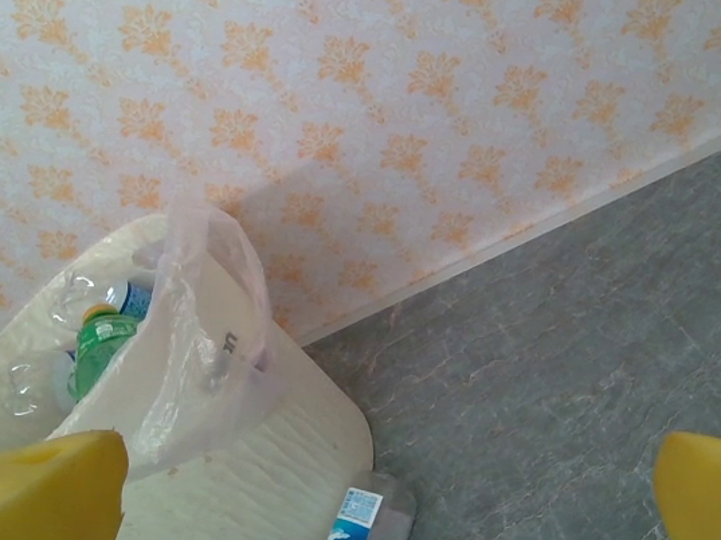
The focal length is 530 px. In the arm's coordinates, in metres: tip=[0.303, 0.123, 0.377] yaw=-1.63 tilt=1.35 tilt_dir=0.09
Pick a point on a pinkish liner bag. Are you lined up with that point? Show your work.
Pinkish liner bag: at (204, 332)
Spot straight below the gripper: below the image
Gap right in the image ≈ -0.195 m
Gap up in the image ≈ 0.178 m
Image right, in the arm's axes = (cos(yaw), sin(yaw)) = (cos(-1.63), sin(-1.63)) = (-0.059, -0.998)
Image up, in the arm's axes = (-sin(yaw), cos(yaw)) = (0.998, -0.059)
Move = gap right · image right + gap up · image up = -0.195 · (-0.059, -0.998) + 0.178 · (0.998, -0.059) = (0.189, 0.184) m
New position = tip + move = (0.303, 0.123) + (0.189, 0.184) = (0.492, 0.307) m
Length of the move = √(0.189² + 0.184²) = 0.264 m
Lined up (within 0.02 m)? 0.264 ≥ 0.02, so no
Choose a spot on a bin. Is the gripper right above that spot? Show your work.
Bin: at (245, 481)
Spot straight below the gripper: below the image
Gap right in the image ≈ -0.259 m
Gap up in the image ≈ 0.143 m
Image right, in the arm's axes = (cos(yaw), sin(yaw)) = (cos(-1.63), sin(-1.63)) = (-0.059, -0.998)
Image up, in the arm's axes = (-sin(yaw), cos(yaw)) = (0.998, -0.059)
Move = gap right · image right + gap up · image up = -0.259 · (-0.059, -0.998) + 0.143 · (0.998, -0.059) = (0.158, 0.250) m
New position = tip + move = (0.303, 0.123) + (0.158, 0.250) = (0.461, 0.373) m
Length of the move = √(0.158² + 0.250²) = 0.296 m
Lined up (within 0.02 m)? 0.296 ≥ 0.02, so no
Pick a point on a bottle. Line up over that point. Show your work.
Bottle: at (360, 539)
Spot straight below the gripper: below the image
Gap right in the image ≈ -0.220 m
Gap up in the image ≈ 0.126 m
Image right, in the arm's axes = (cos(yaw), sin(yaw)) = (cos(-1.63), sin(-1.63)) = (-0.059, -0.998)
Image up, in the arm's axes = (-sin(yaw), cos(yaw)) = (0.998, -0.059)
Move = gap right · image right + gap up · image up = -0.220 · (-0.059, -0.998) + 0.126 · (0.998, -0.059) = (0.139, 0.212) m
New position = tip + move = (0.303, 0.123) + (0.139, 0.212) = (0.442, 0.335) m
Length of the move = √(0.139² + 0.212²) = 0.254 m
Lined up before the move (within 0.02 m)? 0.254 ≥ 0.02, so no
